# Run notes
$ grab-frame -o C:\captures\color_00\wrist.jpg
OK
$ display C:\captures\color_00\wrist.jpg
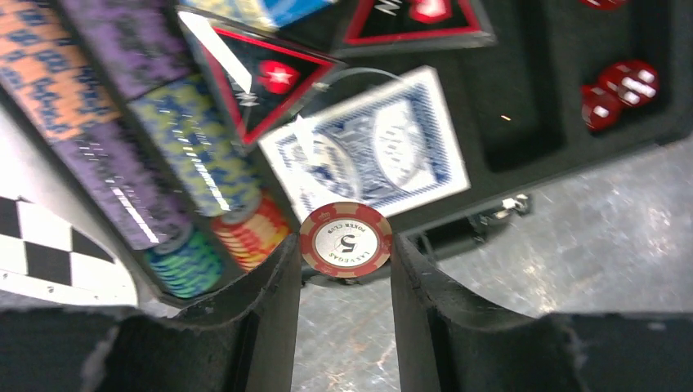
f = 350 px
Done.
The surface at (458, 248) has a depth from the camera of twenty-four centimetres.
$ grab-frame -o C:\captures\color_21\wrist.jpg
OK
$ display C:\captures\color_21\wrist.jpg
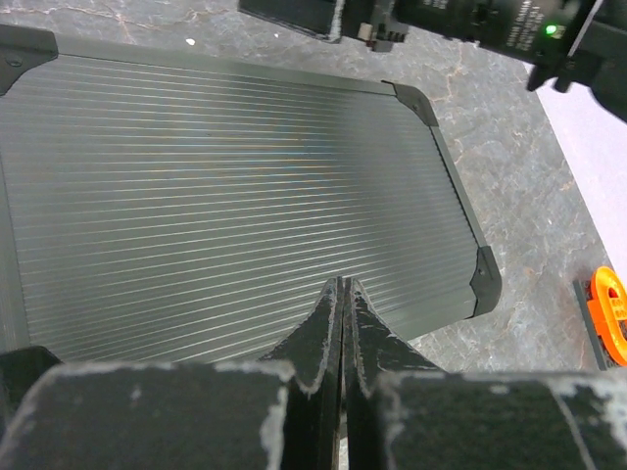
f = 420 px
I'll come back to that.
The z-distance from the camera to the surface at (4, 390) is sixteen centimetres.
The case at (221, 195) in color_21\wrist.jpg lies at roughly twenty-four centimetres from the camera.
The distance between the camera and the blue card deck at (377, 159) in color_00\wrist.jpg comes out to eighteen centimetres.
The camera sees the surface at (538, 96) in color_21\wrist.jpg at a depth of seventy-four centimetres.
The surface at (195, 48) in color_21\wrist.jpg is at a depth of thirty-eight centimetres.
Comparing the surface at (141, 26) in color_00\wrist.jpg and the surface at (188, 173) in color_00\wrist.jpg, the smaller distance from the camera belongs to the surface at (141, 26) in color_00\wrist.jpg.
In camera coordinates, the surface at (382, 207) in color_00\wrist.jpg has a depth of nineteen centimetres.
